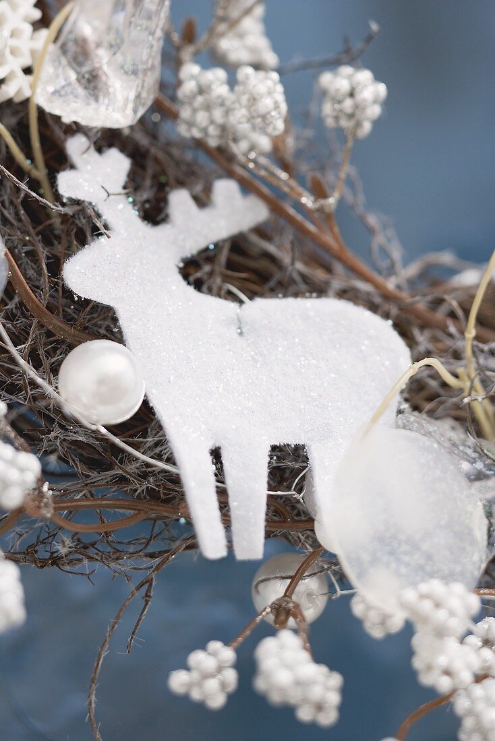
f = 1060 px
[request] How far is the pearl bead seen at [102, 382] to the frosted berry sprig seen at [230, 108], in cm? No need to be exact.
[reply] About 7 cm
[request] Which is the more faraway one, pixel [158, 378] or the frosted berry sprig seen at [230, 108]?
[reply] The frosted berry sprig seen at [230, 108]
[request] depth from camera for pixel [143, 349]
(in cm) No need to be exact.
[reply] About 17 cm
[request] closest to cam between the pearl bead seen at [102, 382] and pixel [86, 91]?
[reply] The pearl bead seen at [102, 382]
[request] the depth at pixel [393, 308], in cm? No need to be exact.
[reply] About 22 cm
